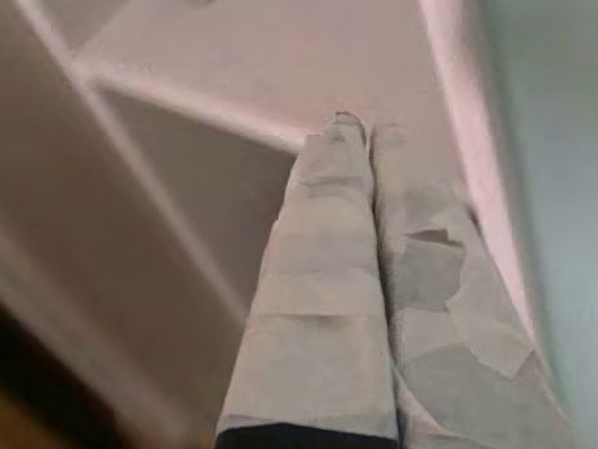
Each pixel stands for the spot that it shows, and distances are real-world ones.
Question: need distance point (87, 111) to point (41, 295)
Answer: 6.6 inches

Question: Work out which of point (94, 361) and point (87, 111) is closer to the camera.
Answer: point (87, 111)

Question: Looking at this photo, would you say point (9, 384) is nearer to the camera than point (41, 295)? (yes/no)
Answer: no

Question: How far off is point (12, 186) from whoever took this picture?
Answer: 23.7 inches

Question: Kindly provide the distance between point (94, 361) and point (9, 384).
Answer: 3.8 inches

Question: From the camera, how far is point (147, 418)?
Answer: 35.5 inches

